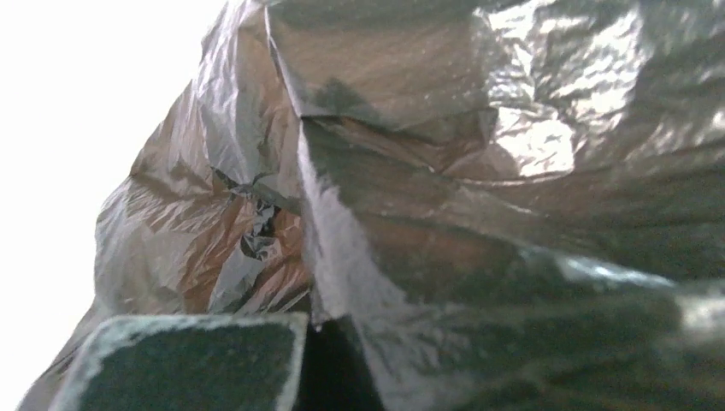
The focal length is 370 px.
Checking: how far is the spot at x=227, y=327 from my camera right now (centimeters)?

3.3 cm

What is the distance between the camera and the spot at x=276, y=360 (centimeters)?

3.2 cm

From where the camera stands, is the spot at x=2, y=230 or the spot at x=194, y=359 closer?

The spot at x=194, y=359

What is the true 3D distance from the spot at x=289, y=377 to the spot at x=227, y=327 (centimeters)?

0.7 cm

